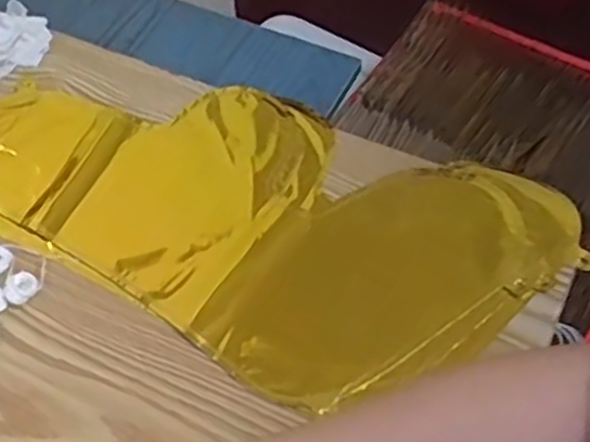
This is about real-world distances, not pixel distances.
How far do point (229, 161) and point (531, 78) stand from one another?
2.015ft

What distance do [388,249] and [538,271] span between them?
10.5 cm

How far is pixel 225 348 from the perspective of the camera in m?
0.493

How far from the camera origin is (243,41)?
71.5cm

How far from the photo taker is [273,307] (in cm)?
50.2

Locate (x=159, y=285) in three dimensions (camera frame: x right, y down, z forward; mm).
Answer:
(-92, 44, 521)

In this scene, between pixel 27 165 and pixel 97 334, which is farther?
pixel 27 165

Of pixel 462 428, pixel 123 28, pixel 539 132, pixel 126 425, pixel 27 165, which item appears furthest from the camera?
pixel 539 132

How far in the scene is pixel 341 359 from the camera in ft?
1.634

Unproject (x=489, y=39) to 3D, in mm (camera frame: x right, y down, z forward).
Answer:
(268, -251, 1075)

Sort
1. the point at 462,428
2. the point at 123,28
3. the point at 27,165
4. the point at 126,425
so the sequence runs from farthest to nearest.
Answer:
the point at 123,28
the point at 27,165
the point at 126,425
the point at 462,428

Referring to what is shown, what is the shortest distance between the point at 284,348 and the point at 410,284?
0.306 feet

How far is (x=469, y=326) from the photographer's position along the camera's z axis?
0.506 meters

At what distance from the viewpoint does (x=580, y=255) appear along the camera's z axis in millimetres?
543

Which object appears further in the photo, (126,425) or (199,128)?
(199,128)

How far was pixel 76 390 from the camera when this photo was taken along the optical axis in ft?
1.569

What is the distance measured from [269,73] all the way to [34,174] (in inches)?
9.88

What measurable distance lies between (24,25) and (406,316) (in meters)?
0.405

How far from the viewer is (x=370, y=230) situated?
518mm

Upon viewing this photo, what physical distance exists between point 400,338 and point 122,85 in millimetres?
308

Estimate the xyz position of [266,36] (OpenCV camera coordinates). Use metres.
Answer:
(-0.026, -0.170, 0.707)

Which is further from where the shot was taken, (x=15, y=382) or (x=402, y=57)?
(x=402, y=57)

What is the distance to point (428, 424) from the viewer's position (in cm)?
41.1
